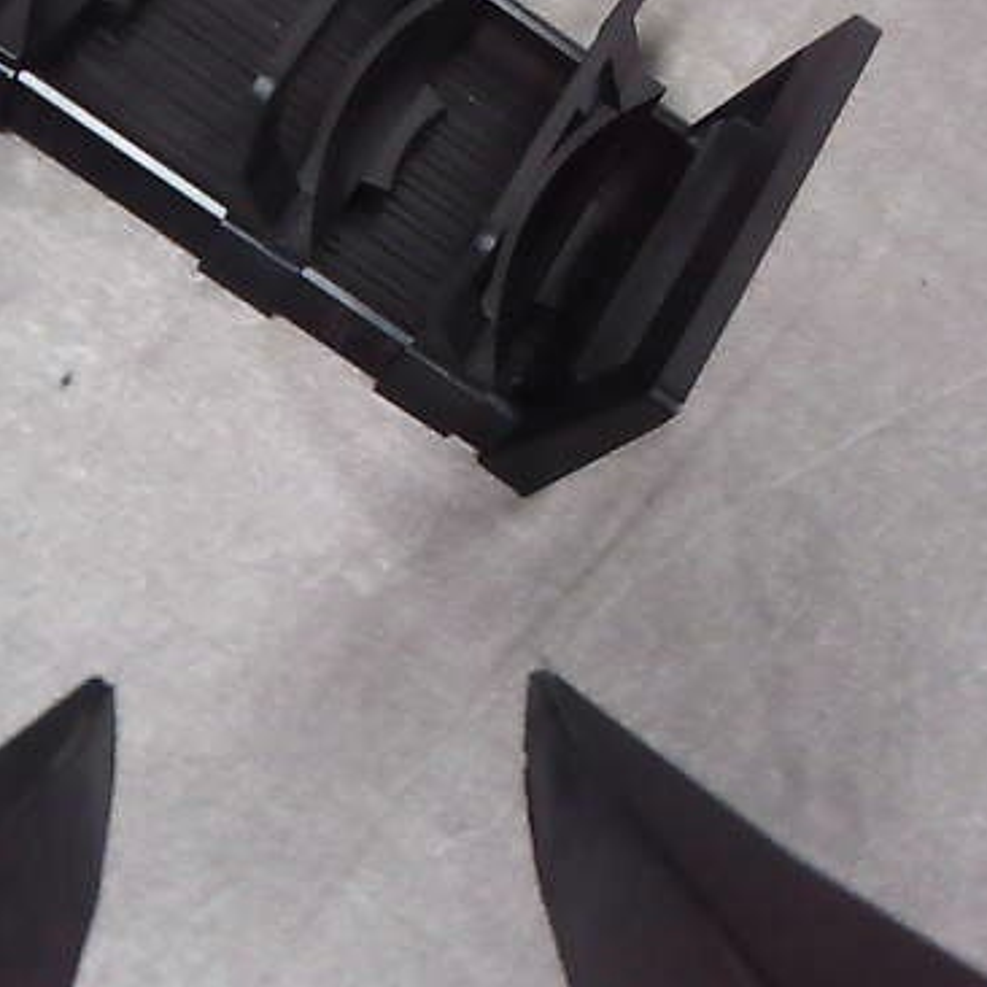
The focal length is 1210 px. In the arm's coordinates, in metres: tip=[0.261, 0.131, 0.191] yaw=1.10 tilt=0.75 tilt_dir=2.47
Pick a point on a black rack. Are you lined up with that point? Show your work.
Black rack: pixel (287, 66)
Going straight down, the gripper lands at: (177, 808)
Gap right in the picture ≈ 0.008 m
Gap up in the picture ≈ 0.141 m
Picture right, in the arm's axes = (cos(yaw), sin(yaw)) = (cos(1.10), sin(1.10)) = (0.454, 0.891)
Picture up, in the arm's axes = (-sin(yaw), cos(yaw)) = (-0.891, 0.454)
Move = gap right × picture right + gap up × picture up = 0.008 × (0.454, 0.891) + 0.141 × (-0.891, 0.454) = (-0.122, 0.071) m
New position = tip + move = (0.261, 0.131) + (-0.122, 0.071) = (0.139, 0.202) m
Distance to move = √((-0.122)² + 0.071²) = 0.141 m
Lined up (within 0.02 m)? 0.141 ≥ 0.02, so no
